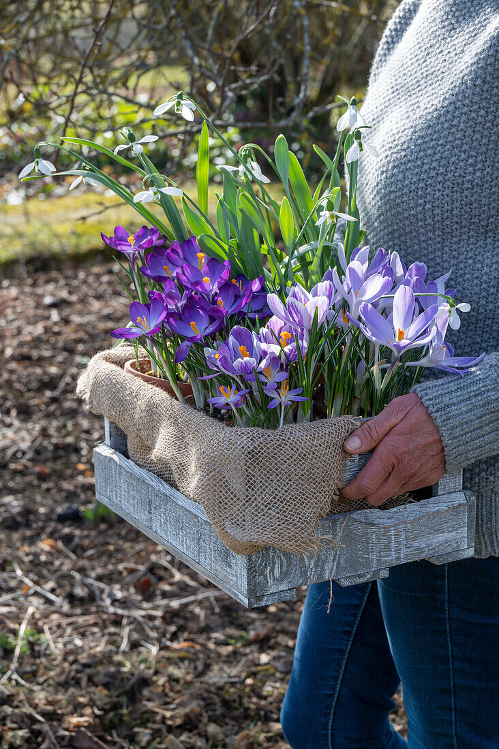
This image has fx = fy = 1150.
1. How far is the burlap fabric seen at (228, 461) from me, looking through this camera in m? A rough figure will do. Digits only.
1.1
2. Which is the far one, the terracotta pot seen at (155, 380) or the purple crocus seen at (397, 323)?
terracotta pot
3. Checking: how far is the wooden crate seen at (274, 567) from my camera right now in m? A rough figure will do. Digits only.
1.1
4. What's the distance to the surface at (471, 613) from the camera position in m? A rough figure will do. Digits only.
1.3
